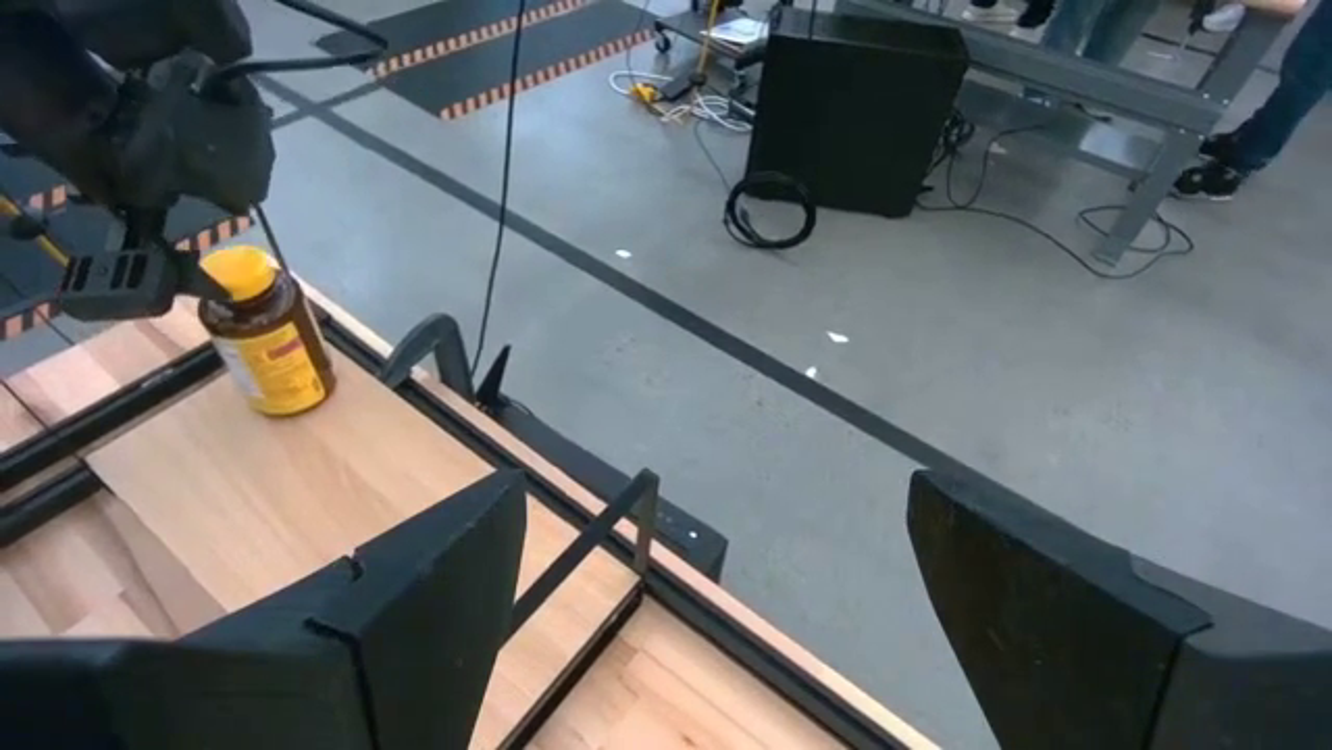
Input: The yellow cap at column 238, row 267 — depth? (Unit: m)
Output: The camera is 0.488 m from the yellow cap at column 238, row 267.
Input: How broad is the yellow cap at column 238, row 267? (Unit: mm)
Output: Close to 42 mm.
